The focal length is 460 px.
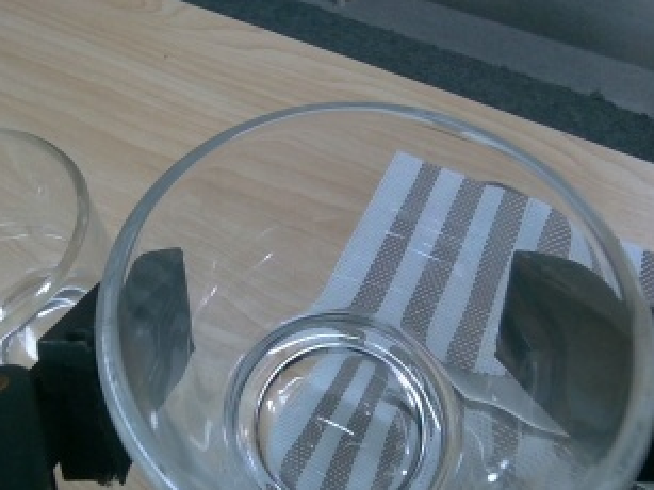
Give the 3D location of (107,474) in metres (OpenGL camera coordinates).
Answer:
(-0.034, -0.036, -0.070)

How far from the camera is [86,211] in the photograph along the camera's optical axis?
117 mm

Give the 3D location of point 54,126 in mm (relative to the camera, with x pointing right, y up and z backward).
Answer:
(-149, 65, -244)

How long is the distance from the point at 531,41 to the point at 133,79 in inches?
52.80

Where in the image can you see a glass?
(378, 312)

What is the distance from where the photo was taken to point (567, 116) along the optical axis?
3.818 ft

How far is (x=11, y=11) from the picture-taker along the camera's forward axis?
29.7 centimetres

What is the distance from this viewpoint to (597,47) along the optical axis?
1321mm

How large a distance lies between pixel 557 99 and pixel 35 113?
4.070 ft

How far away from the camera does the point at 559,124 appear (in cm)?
114.6

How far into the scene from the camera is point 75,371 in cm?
6.5

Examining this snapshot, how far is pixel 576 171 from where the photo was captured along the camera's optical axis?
252mm

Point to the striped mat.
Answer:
(450,256)

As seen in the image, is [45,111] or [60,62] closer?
[45,111]

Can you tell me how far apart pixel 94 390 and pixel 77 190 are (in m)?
0.07

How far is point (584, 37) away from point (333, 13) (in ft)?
2.35

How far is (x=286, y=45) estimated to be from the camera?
0.29 metres

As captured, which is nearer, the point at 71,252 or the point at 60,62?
the point at 71,252

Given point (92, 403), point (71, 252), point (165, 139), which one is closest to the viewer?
point (92, 403)
